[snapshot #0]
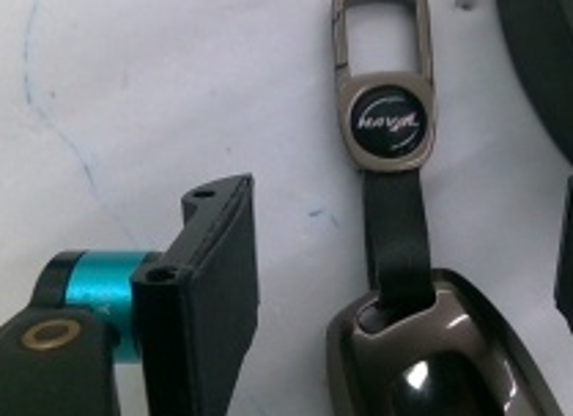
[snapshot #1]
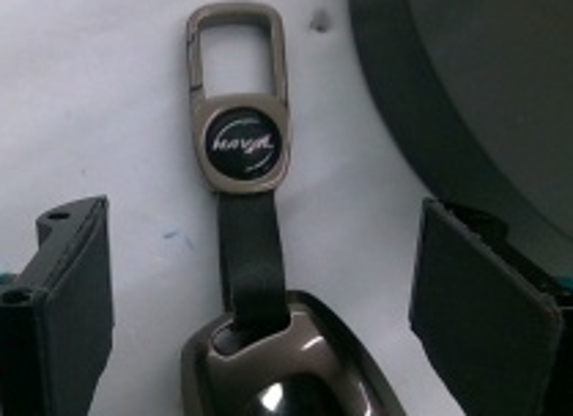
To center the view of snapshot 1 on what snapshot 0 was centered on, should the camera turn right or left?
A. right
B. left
B.
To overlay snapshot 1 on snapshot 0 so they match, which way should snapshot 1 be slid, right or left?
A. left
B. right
B.
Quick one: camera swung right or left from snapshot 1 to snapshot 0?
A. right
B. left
B.
